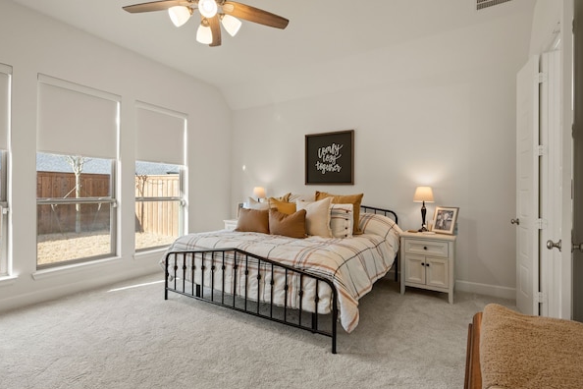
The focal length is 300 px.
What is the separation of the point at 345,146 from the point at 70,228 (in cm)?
374

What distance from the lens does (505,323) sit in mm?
1129

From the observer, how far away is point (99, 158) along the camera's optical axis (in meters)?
3.78

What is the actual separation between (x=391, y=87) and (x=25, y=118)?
430 centimetres

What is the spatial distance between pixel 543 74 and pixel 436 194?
1.68 metres

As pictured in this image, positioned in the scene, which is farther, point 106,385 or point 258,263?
point 258,263

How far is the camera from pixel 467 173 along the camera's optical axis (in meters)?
3.64

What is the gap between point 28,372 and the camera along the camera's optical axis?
6.31ft

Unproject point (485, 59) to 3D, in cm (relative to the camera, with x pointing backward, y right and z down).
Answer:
(-350, 224, -156)

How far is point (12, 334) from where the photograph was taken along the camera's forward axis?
95.2 inches

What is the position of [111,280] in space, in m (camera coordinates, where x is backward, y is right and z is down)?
(-3.80, -2.30, 1.09)

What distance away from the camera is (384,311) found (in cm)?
300

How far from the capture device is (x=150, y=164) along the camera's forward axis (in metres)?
4.39

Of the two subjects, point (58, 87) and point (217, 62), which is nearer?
point (58, 87)

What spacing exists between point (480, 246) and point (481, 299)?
0.61 metres

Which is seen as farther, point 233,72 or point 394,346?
point 233,72

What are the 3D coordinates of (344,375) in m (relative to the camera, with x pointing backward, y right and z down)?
(-1.94, 0.34, 1.17)

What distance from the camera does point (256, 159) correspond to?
209 inches

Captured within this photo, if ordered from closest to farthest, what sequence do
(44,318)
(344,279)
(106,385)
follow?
(106,385) → (344,279) → (44,318)

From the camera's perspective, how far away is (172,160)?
462 cm

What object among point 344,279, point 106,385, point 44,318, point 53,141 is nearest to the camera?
point 106,385

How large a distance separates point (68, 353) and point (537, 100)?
4.16m

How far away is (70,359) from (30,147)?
2.28m
